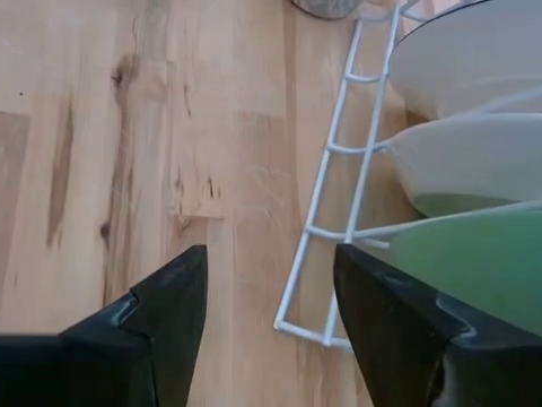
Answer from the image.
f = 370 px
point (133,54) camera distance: 0.252 m
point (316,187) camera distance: 0.282 m
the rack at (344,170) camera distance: 0.298 m
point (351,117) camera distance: 0.315 m
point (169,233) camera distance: 0.232 m
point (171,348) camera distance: 0.064 m
